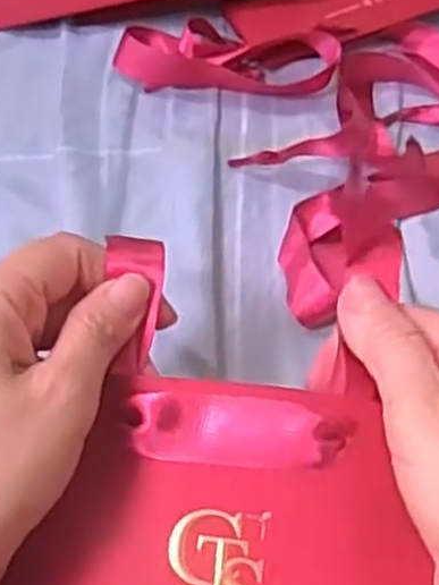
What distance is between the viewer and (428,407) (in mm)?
235

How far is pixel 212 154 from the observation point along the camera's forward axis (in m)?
0.411

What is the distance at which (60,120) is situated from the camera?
1.380 feet

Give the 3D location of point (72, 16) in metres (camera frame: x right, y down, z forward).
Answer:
(-0.087, -0.163, 0.467)

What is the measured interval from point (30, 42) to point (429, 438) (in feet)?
1.115

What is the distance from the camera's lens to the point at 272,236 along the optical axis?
1.260ft

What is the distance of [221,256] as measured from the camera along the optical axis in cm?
37.4

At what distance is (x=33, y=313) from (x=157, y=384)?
44mm

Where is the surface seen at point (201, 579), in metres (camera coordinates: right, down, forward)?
(-0.005, 0.079, 0.233)

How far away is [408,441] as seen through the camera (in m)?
0.233

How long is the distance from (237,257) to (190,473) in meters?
0.150

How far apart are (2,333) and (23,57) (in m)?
0.276

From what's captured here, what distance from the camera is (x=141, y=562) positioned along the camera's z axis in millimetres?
235

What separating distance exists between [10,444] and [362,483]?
101mm

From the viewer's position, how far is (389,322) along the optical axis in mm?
262

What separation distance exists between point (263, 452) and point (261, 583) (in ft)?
0.114

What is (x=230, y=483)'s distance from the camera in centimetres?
24.1

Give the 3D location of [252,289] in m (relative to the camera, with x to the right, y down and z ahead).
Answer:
(0.014, -0.002, 0.366)
